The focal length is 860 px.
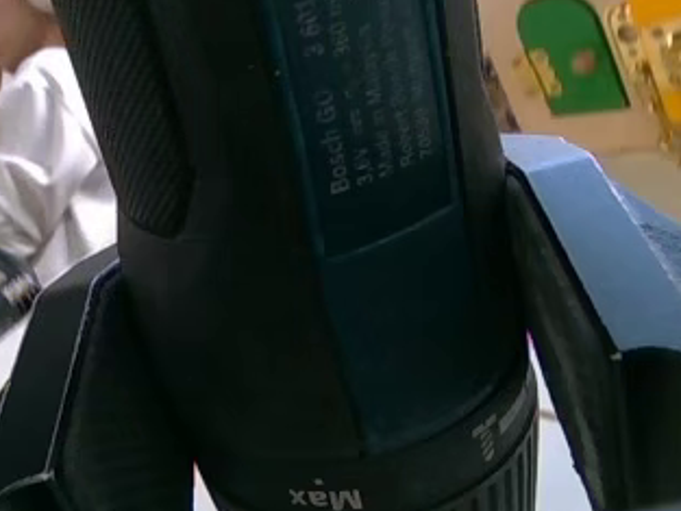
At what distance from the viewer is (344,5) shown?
0.059 meters

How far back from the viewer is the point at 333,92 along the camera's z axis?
6.1 cm

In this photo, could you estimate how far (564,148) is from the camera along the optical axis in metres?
0.081

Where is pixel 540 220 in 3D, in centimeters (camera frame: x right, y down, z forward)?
(1.6, -0.3, 7.2)

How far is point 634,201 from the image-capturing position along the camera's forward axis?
0.073m

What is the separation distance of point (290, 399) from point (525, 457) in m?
0.027

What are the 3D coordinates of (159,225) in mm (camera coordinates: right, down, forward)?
(-15, -3, 68)

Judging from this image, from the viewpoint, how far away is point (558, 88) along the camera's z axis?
0.488 meters

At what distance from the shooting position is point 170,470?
8.0cm

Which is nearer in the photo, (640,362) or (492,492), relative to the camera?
(640,362)

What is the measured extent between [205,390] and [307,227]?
0.021 metres

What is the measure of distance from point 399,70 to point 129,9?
20 millimetres

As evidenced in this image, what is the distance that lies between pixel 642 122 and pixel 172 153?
447 mm

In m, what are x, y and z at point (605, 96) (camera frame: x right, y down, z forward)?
(0.144, -0.087, 0.474)

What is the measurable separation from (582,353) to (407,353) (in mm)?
15

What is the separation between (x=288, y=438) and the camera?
0.251ft

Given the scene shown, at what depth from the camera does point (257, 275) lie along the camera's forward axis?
68 mm

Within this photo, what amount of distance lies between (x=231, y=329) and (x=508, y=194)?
28mm

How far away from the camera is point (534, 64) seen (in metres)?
0.488
